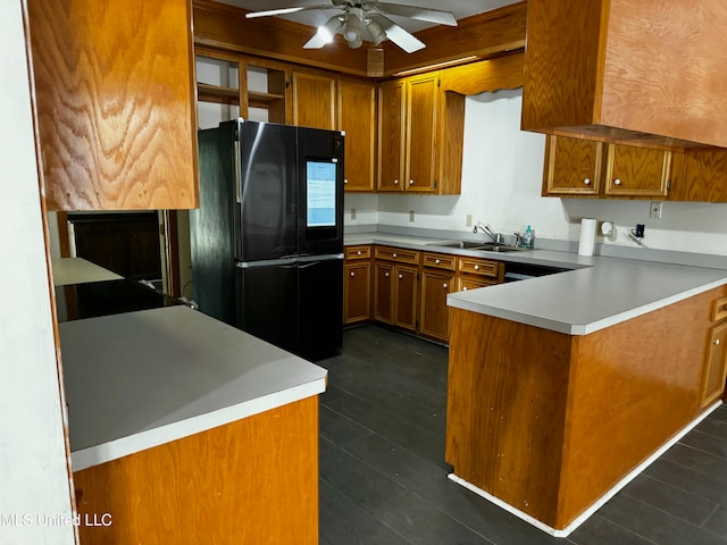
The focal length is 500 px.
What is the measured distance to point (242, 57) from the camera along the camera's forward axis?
12.7 ft

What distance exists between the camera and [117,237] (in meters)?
3.83

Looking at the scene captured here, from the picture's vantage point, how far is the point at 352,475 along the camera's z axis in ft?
7.55

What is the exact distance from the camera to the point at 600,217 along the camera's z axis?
142 inches

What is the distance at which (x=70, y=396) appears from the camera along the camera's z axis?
103 cm

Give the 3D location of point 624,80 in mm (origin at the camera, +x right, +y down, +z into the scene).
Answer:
(807, -596, 1540)

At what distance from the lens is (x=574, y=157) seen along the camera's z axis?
3379 mm

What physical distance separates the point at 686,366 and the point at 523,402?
1256 millimetres

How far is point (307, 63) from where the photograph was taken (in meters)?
4.15

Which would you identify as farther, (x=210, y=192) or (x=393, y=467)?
(x=210, y=192)

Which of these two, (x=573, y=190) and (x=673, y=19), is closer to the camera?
(x=673, y=19)

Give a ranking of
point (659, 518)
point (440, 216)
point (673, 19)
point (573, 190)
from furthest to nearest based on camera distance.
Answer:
point (440, 216), point (573, 190), point (659, 518), point (673, 19)

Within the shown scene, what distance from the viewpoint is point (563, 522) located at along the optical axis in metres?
1.93

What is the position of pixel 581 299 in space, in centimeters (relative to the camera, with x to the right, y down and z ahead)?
(93, 11, 213)

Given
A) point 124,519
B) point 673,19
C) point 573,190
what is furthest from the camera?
point 573,190

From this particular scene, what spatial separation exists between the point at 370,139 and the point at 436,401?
2.69 m

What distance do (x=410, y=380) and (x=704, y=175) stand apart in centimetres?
217

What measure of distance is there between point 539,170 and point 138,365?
3.55 metres

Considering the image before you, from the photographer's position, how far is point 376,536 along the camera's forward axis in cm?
191

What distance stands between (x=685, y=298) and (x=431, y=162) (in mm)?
2447

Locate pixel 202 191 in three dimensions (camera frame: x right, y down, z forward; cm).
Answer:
(-117, -59, 363)

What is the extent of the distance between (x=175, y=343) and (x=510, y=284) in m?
1.60

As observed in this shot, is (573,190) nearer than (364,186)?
Yes
